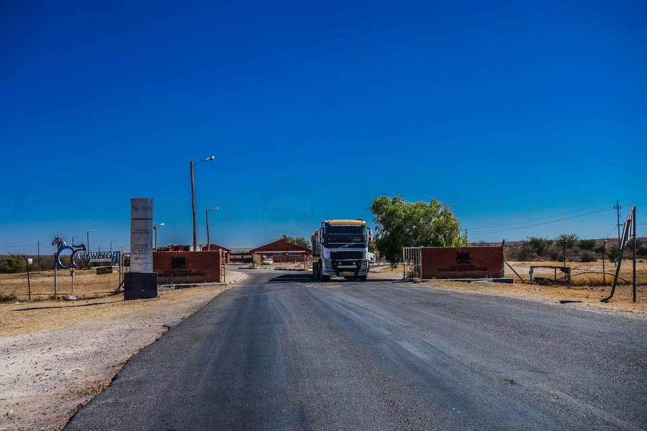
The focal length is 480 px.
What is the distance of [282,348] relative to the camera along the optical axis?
820 cm

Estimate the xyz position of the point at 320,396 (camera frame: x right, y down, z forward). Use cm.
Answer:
(-3, 207, 543)

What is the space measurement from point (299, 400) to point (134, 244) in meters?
17.9

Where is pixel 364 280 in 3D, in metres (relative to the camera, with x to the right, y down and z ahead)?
(2.68, 4.20, 30.98)

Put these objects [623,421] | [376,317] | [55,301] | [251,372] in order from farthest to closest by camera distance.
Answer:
[55,301] > [376,317] > [251,372] > [623,421]

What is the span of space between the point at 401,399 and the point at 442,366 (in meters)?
1.61

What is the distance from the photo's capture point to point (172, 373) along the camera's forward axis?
6734 millimetres

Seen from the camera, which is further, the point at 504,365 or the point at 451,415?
the point at 504,365

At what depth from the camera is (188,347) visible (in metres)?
8.61

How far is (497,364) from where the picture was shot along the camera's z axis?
22.2ft

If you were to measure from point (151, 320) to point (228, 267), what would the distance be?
2441 inches

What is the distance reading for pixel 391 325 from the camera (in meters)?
10.5

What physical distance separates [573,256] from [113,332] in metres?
77.0

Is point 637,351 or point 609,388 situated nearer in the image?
point 609,388

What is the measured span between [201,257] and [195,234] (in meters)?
4.42

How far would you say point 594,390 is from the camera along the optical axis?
18.1ft

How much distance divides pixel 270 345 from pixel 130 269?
1446cm

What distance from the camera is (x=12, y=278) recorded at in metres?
44.0

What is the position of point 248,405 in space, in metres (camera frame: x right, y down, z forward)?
(-0.81, 2.07, 5.18)

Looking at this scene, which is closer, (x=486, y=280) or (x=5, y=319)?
(x=5, y=319)

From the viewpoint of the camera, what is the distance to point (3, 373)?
735 cm

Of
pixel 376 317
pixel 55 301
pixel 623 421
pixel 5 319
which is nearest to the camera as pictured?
pixel 623 421

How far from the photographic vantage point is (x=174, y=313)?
14922 mm
